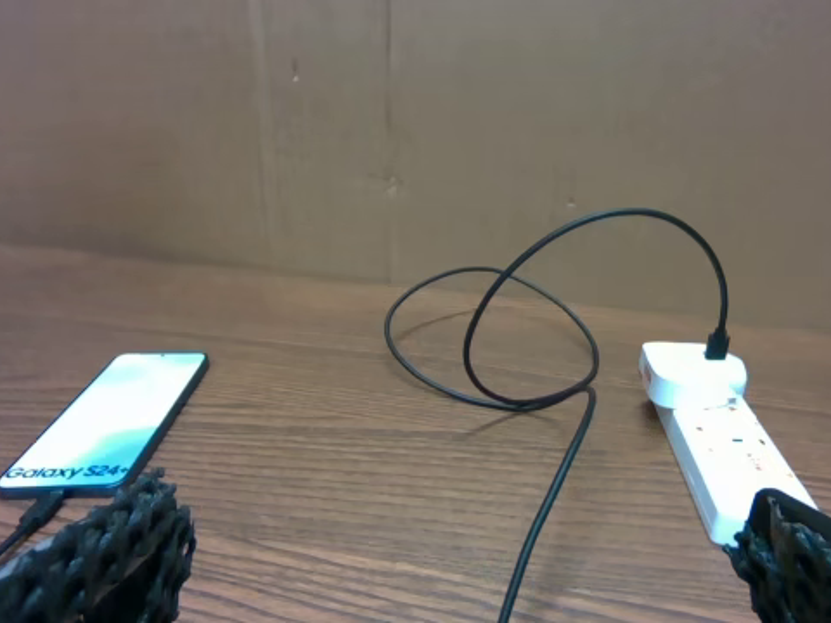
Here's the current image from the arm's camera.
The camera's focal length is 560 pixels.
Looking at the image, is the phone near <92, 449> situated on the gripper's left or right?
Left.
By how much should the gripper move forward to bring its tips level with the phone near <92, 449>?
About 0.216 m.
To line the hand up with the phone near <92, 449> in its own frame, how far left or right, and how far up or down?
Left 0.249 m, down 0.161 m.
